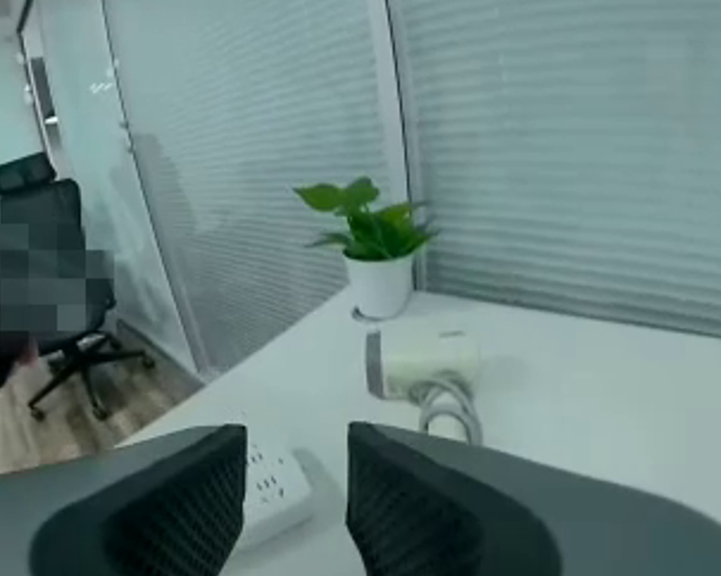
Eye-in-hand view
Operator: Compare the depth of the spot at (508,67) and the spot at (139,322). Which is farther?
Robot: spot at (139,322)
Operator: What margin of depth does the spot at (96,420) have over the spot at (496,248), in millimeters?
Robot: 847
Operator: Roughly how far is the spot at (139,322) from the spot at (508,67) in the actual scene, in millimeters?
Robot: 2227
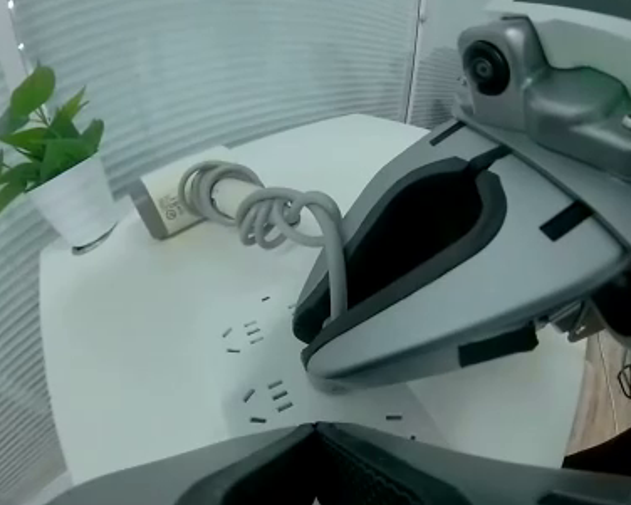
Operator: Compare the depth of the spot at (213,254) and the spot at (338,170). Which is farther?
Robot: spot at (338,170)
Operator: What margin of depth does the spot at (116,192) have over the spot at (121,245), in millimeters?
Robot: 137
Operator: Roughly how far is the spot at (133,212) from the spot at (210,331) in the actual scene, in millimeters?
Robot: 277
